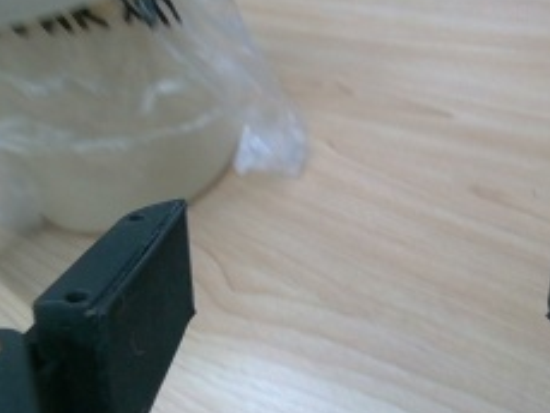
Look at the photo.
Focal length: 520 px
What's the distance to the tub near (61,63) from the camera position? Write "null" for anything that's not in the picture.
Approximately 22.1 centimeters.
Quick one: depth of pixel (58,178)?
25.5 centimeters, roughly.
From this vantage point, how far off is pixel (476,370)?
Its depth is about 18.9 centimeters.
